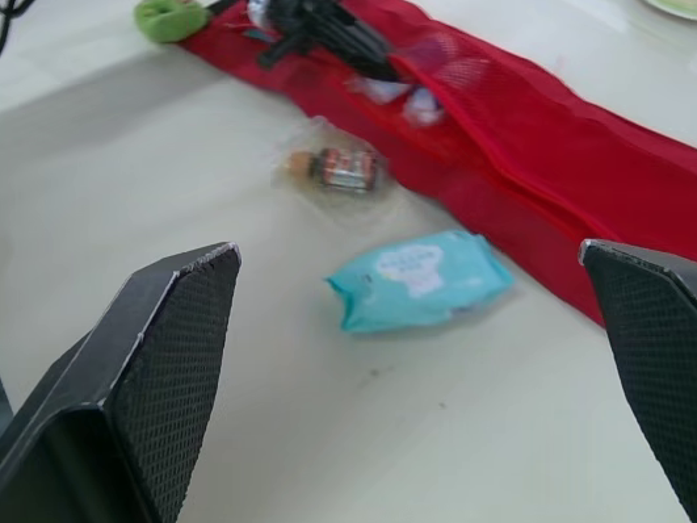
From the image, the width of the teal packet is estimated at 4.9 cm.
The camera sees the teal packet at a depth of 28.7 cm.
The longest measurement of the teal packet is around 9.5 cm.
